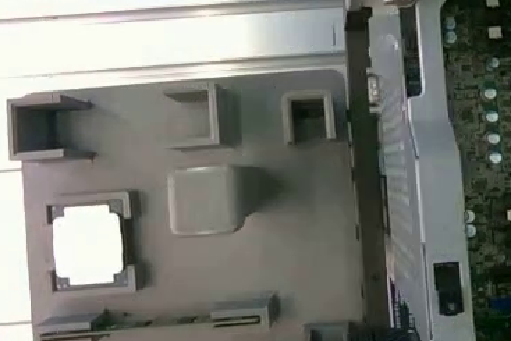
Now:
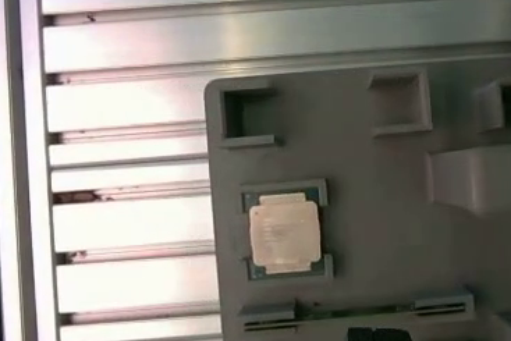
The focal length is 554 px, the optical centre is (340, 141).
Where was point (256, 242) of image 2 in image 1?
[59, 254]
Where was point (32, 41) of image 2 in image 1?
out of view
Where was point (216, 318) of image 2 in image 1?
[29, 328]
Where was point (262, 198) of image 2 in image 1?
[66, 210]
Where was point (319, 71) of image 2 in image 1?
[131, 85]
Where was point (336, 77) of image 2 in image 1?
[147, 90]
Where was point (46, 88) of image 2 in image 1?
out of view
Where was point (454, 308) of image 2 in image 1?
[249, 320]
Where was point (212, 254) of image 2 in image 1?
[25, 265]
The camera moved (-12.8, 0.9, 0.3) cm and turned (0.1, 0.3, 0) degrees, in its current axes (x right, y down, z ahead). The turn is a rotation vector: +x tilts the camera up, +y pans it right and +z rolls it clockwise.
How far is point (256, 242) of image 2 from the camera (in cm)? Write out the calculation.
Same point in image 1: (59, 254)
Lens distortion: small
Without the rotation = (59, 254) rotated by (-0.1, -0.3, 0) degrees = (55, 255)
Disparity in x = 55 − 256 = -201 px
Pixels from centre = 55 − 340 = -285 px
Depth = (focal length × move right − pixels from centre × move ahead) ÷ disparity = (554 × (-12.8) − (-285) × 0.3) ÷ (-201) = (-7091.2 − (-85.5)) ÷ (-201) = -7005.7 ÷ (-201) = 34.9 cm
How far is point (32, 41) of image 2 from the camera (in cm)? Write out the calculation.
Same point in image 1: out of view, so can't triangulate
Depth ≈ 36.5 cm
